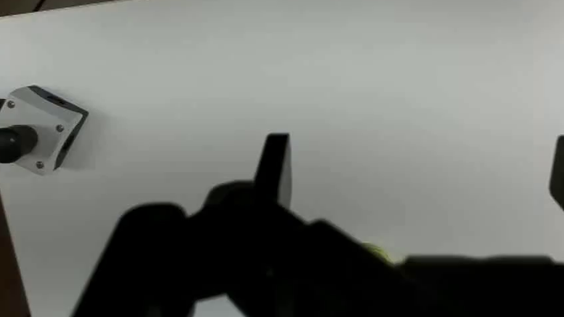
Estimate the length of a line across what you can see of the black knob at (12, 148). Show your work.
Actual span ≈ 3.6 cm
Edge pixels: (8, 127), (15, 160)
Apparent span = sqrt((15 - 8)^2 + (160 - 127)^2) = 34 px
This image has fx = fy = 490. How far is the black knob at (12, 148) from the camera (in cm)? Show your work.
Depth = focal length * actual span / apparent span = 490 * 3.6 / 34 = 51.9 cm
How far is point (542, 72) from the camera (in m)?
0.686
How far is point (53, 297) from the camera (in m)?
0.633
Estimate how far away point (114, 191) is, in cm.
62.7
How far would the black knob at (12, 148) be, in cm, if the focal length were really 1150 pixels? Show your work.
Depth = focal length * actual span / apparent span = 1150 * 3.6 / 34 = 121.8 cm
